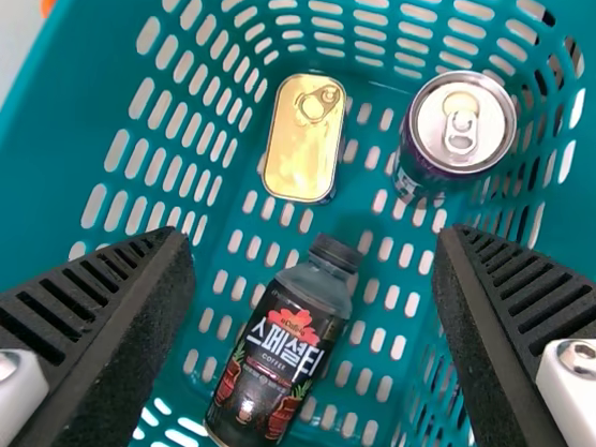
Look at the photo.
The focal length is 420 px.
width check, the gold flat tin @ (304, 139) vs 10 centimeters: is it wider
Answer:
No.
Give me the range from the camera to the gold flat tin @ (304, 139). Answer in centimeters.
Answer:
Its depth is about 32.6 centimeters.
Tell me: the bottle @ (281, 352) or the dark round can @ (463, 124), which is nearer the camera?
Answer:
The dark round can, by the look of it.
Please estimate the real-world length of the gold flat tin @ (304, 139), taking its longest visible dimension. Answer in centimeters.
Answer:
Maybe 10.2 centimeters.
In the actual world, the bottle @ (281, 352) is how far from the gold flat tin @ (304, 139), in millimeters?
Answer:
About 157 millimeters, straight-line.
